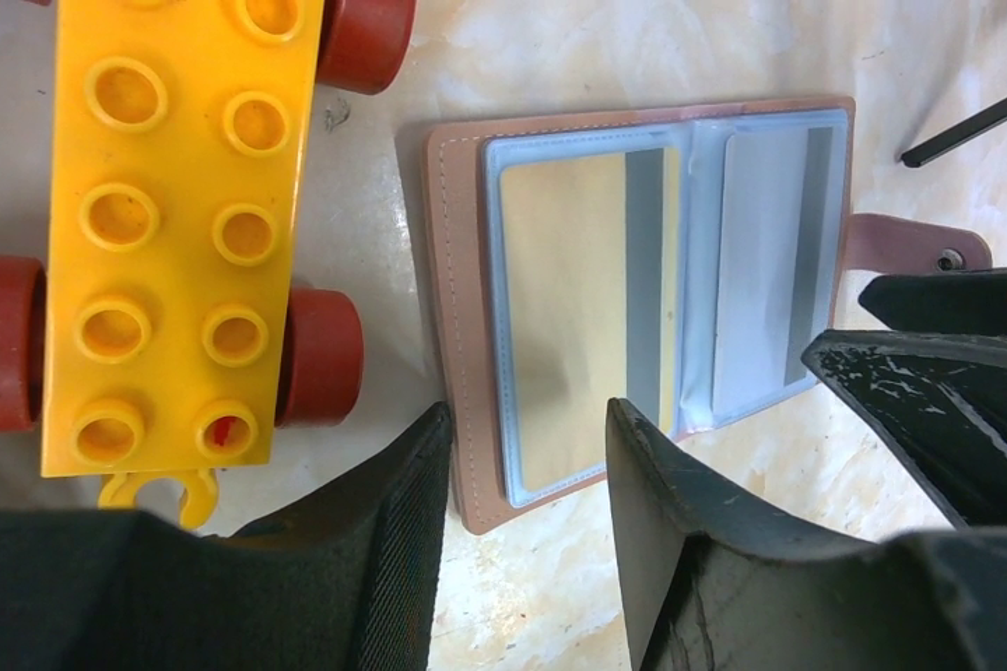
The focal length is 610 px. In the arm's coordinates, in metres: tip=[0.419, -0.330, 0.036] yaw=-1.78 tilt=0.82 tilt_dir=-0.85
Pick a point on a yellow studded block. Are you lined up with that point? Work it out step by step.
Yellow studded block: at (186, 73)
Going straight down, the gripper lands at: (511, 402)
Error right in the picture ~ -0.068 m
Error up in the picture ~ 0.070 m
Picture right, in the arm's axes = (cos(yaw), sin(yaw)) = (cos(-1.78), sin(-1.78)) = (-0.208, -0.978)
Picture up, in the arm's axes = (-sin(yaw), cos(yaw)) = (0.978, -0.208)
Move = error right * picture right + error up * picture up = -0.068 * (-0.208, -0.978) + 0.070 * (0.978, -0.208) = (0.083, 0.052) m
Target = tip + move = (0.419, -0.330) + (0.083, 0.052) = (0.502, -0.278) m
Distance to move = sqrt(0.083**2 + 0.052**2) = 0.098 m
Lined up (within 0.02 m)? 0.098 >= 0.02, so no
